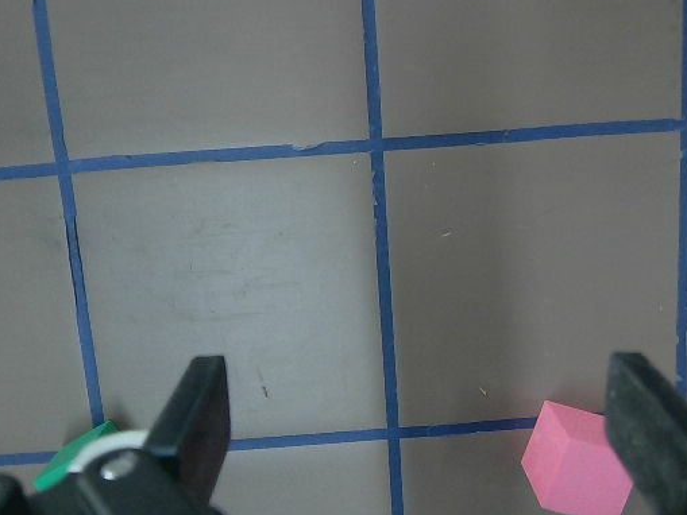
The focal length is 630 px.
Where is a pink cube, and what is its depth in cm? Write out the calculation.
Pixel: (578, 477)
Edges: (566, 512), (593, 412)
Size in pixels = √((593 - 566)² + (512 - 412)²) = 104 px
Actual size ≈ 8.0 cm
Depth = focal length · actual size / size in pixels = 630 · 8.0 / 104 = 48.5 cm
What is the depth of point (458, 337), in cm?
50.3
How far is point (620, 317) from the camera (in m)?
0.504
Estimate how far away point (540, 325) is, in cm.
50.3
